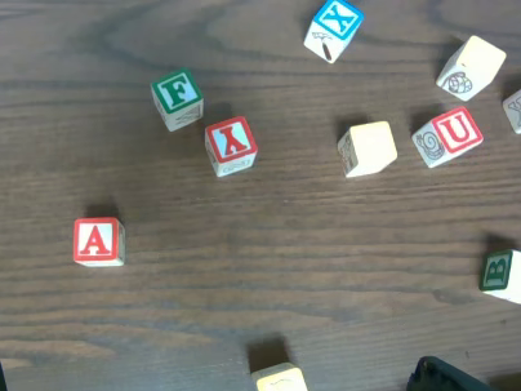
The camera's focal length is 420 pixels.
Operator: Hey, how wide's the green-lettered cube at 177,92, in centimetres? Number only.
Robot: 3.4
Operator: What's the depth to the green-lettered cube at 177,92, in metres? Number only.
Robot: 0.311
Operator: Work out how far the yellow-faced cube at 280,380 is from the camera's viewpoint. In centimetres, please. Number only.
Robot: 27.2
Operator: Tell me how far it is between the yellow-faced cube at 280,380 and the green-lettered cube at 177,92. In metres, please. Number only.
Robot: 0.216
